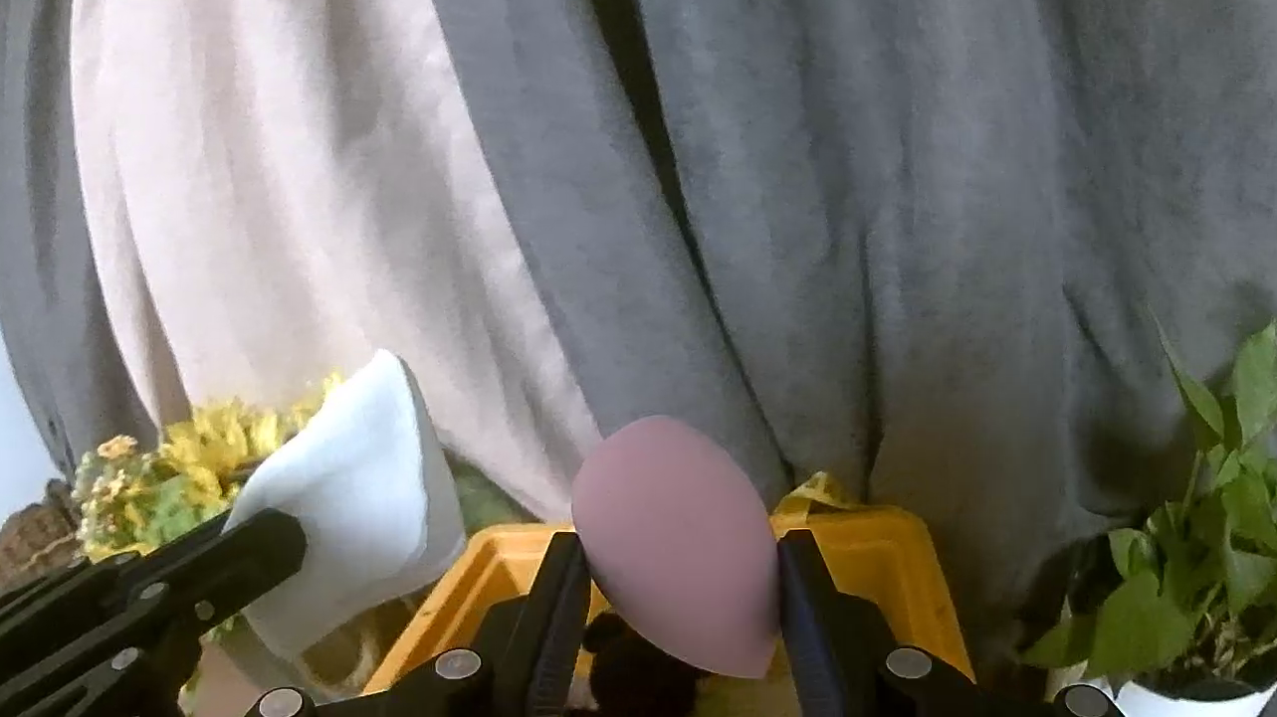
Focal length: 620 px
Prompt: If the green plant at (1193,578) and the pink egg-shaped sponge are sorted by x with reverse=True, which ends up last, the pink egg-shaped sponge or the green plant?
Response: the pink egg-shaped sponge

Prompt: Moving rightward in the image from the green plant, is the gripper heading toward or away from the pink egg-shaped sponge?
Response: away from

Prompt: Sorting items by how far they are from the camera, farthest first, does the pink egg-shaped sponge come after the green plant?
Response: yes

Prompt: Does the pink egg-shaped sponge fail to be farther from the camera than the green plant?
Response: yes

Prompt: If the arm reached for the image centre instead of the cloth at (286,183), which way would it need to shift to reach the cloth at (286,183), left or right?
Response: left

